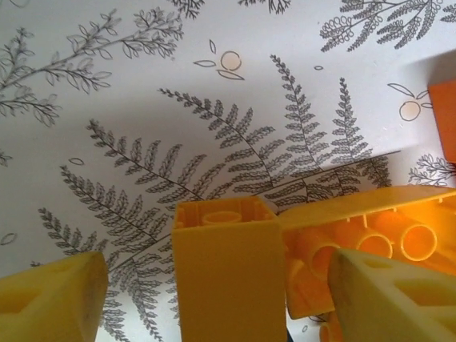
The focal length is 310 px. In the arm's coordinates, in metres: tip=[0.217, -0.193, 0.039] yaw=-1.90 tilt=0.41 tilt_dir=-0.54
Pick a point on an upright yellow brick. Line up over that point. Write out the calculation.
Upright yellow brick: pixel (229, 262)
Spot straight below the gripper: (217, 264)
Gap right in the image ~ 0.002 m
Gap up in the image ~ 0.004 m
Image right, in the arm's axes = (cos(yaw), sin(yaw)) = (cos(-1.90), sin(-1.90)) = (-0.323, -0.946)
Image up, in the arm's axes = (-sin(yaw), cos(yaw)) = (0.946, -0.323)
Move = gap right * image right + gap up * image up = 0.002 * (-0.323, -0.946) + 0.004 * (0.946, -0.323) = (0.003, -0.003) m
New position = tip + move = (0.217, -0.193) + (0.003, -0.003) = (0.220, -0.196) m
Distance to move = sqrt(0.003**2 + (-0.003)**2) = 0.004 m
Lined up before the move (within 0.02 m)? 0.004 < 0.02, so yes
